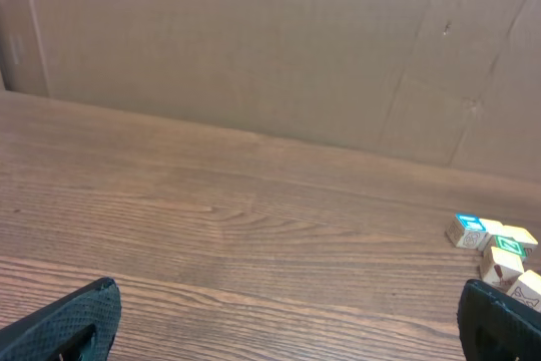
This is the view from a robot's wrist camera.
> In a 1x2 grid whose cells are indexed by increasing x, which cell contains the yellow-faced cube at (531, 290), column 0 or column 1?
column 1
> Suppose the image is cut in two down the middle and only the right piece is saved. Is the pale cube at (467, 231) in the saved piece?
yes
